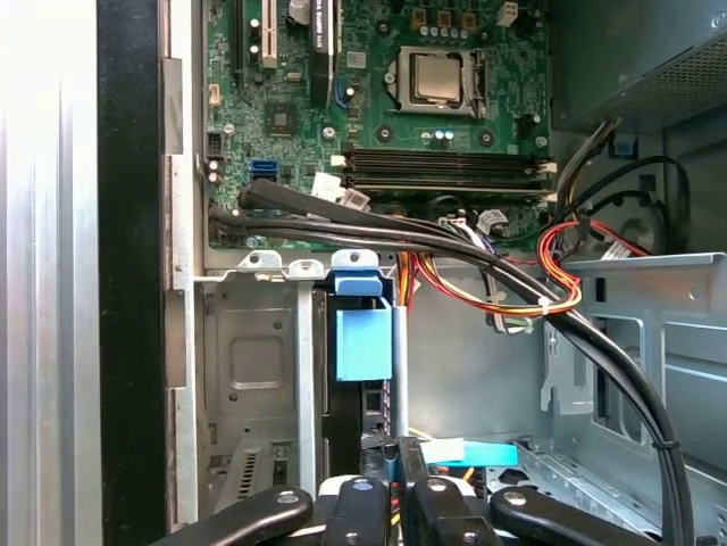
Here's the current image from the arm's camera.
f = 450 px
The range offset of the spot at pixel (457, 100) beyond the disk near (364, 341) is 150 mm.
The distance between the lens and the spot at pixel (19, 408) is 289 mm.
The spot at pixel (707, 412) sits 211 mm from the camera.
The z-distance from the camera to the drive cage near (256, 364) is 310 mm.
